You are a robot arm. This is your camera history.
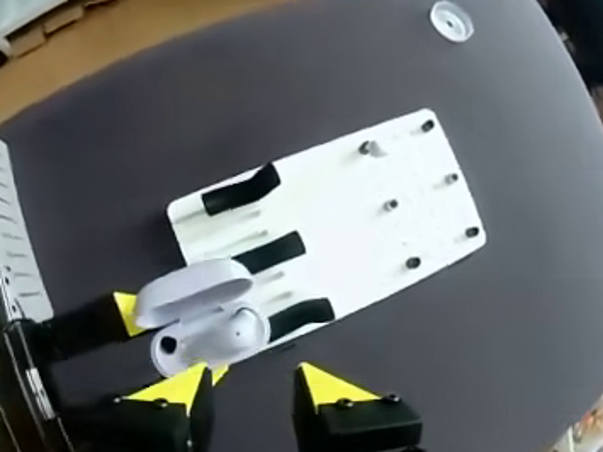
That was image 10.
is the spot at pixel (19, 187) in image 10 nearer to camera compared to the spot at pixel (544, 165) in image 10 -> yes
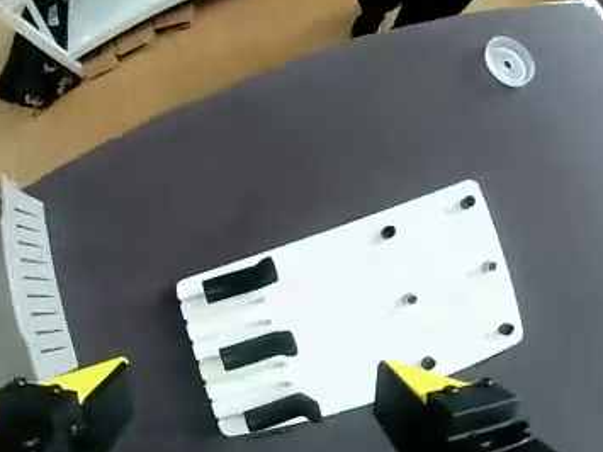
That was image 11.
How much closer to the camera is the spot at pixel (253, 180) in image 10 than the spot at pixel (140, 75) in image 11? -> 92.9 cm
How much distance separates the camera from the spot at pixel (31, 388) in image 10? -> 11.6 cm
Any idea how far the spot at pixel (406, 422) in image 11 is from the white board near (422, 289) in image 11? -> 22.3 cm
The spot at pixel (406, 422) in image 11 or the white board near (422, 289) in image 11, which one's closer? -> the spot at pixel (406, 422) in image 11
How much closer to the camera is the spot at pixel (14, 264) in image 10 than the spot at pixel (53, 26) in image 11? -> 88.2 cm
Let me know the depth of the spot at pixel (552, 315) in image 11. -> 28.2 cm
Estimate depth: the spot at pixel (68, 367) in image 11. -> 31.1 cm
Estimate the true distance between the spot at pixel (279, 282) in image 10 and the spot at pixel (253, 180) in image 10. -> 9.4 cm
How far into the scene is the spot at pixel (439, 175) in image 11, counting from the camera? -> 31.7 cm
